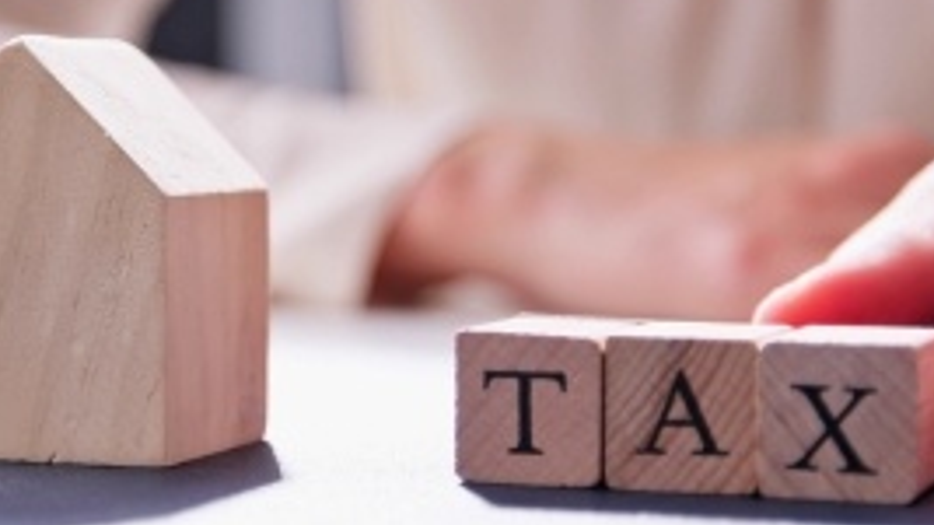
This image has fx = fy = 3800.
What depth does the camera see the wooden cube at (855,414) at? 43.9 cm
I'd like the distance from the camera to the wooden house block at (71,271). 46.7 cm
